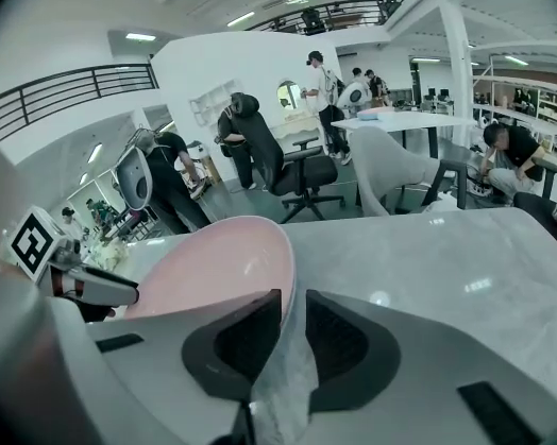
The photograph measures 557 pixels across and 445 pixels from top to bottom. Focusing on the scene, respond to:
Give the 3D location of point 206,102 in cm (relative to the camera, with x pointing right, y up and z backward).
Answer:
(-156.6, 249.6, -275.8)

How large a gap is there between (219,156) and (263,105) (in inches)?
54.98

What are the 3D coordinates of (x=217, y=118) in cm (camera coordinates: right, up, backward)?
(-134.1, 219.0, -294.8)

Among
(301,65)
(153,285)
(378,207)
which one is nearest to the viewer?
(153,285)

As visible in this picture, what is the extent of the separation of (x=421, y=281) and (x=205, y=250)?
0.27 meters

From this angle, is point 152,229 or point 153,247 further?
point 152,229

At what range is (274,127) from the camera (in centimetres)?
280.1

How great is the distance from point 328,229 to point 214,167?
3680 mm

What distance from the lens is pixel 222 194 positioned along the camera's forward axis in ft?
9.26

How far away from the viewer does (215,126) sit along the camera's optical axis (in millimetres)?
3059

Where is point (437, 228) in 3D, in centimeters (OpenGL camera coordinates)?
(20.6, -1.1, -15.3)

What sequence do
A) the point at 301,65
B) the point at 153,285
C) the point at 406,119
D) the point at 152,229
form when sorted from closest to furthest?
the point at 153,285 < the point at 406,119 < the point at 301,65 < the point at 152,229

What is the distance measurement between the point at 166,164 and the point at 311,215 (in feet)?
4.40

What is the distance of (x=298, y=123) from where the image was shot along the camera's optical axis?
8.698ft

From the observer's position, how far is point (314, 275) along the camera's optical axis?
18.1 cm

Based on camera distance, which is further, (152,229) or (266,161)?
(152,229)

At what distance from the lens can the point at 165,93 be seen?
276.2 centimetres

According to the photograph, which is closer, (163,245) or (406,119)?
(163,245)

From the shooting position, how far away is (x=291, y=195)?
1.92m

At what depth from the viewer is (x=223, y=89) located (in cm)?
257.6

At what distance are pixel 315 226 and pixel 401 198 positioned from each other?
1433 millimetres

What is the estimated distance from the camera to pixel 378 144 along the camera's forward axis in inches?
17.87

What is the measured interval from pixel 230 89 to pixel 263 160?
2775mm
